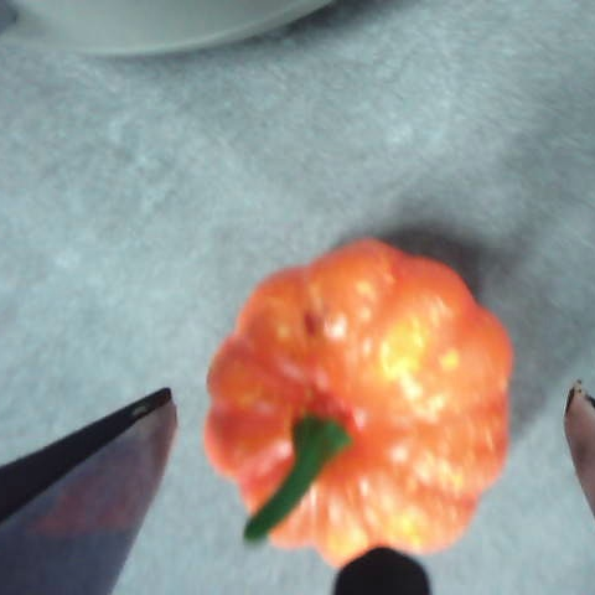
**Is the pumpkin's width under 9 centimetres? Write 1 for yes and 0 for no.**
1

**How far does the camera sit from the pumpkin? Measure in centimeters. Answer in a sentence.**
It's roughly 13.2 centimetres from the lens.

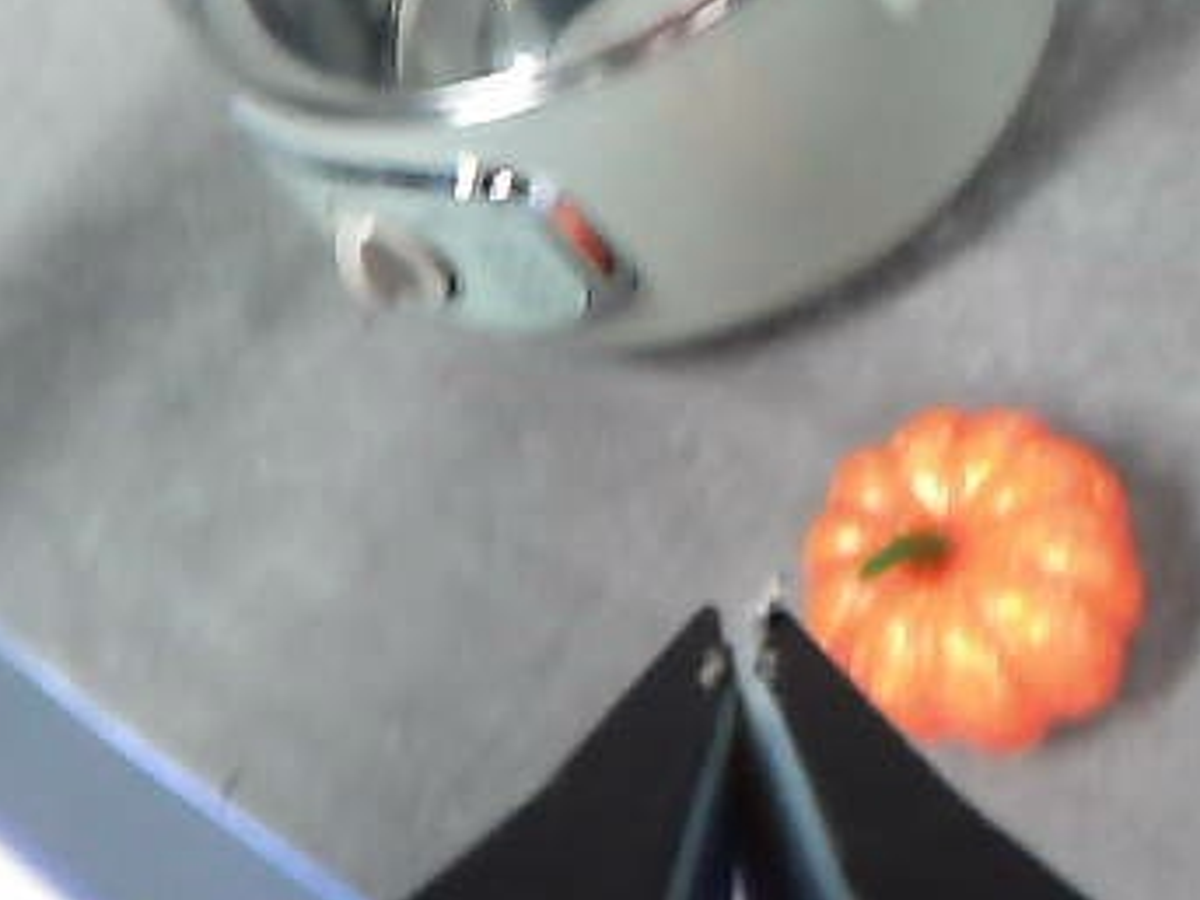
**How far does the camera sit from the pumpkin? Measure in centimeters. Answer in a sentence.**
It's roughly 36.1 centimetres from the lens.

